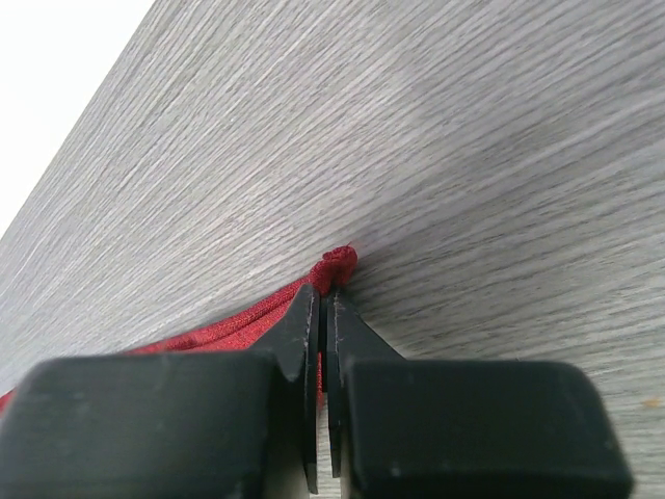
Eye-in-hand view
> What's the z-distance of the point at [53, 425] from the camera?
Roughly 30 mm.
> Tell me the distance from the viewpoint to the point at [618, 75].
Close to 97 mm.
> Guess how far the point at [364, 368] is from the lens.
Depth: 41 mm.
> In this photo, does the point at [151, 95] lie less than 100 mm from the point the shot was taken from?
no
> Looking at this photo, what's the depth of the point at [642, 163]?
Roughly 96 mm from the viewpoint.
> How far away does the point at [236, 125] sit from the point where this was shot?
Depth: 173 mm.
